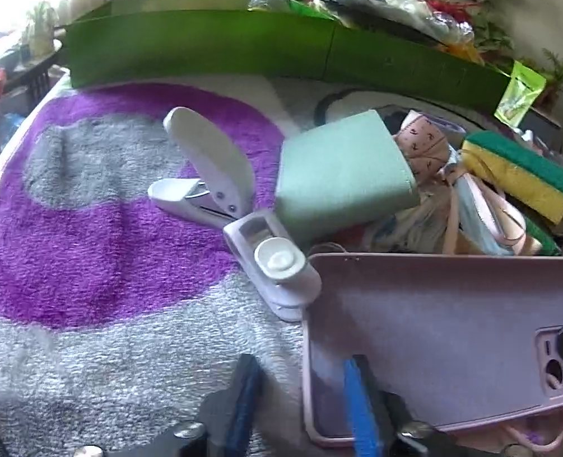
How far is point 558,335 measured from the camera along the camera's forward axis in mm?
114

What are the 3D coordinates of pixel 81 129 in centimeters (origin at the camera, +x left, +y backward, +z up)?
(14.9, -22.1, 7.8)

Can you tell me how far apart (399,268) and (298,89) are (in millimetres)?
238

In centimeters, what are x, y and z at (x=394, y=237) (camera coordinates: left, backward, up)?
(-5.3, -15.8, -0.4)

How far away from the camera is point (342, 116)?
284mm

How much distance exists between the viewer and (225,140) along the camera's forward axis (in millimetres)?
155

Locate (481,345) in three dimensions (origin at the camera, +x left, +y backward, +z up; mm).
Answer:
(-83, -119, -47)

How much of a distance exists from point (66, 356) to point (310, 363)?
9.4 cm

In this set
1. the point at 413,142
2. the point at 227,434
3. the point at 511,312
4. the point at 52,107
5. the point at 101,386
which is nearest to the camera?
the point at 227,434

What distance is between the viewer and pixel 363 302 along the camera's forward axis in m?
0.130

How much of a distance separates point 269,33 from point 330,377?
0.308 metres

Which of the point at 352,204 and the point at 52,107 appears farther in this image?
the point at 52,107

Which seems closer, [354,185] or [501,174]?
[354,185]

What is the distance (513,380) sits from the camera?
0.110m

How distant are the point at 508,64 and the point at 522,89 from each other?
0.633 metres

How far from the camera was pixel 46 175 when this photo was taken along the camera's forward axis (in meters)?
0.177

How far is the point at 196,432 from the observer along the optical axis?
7.2 cm

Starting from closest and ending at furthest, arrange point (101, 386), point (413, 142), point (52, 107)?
point (101, 386), point (413, 142), point (52, 107)

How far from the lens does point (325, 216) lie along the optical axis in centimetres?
14.8

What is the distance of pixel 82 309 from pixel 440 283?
0.491ft

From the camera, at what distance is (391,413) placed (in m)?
0.079

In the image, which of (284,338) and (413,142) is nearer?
(284,338)

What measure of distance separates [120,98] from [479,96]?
1.389ft
